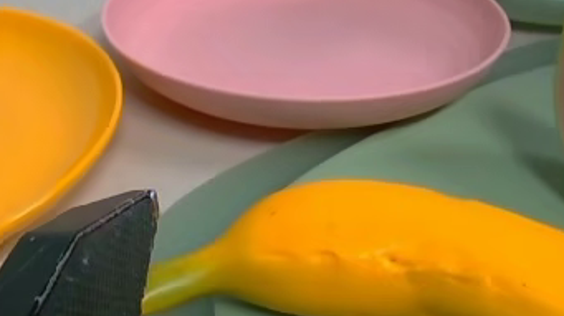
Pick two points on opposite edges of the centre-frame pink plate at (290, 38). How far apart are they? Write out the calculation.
Real size ≈ 18.0 cm
Edges: (108, 38), (508, 38)
Size in the image = 508 − 108 = 400 px
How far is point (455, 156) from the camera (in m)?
0.26
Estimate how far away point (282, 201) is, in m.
0.18
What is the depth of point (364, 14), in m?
0.36
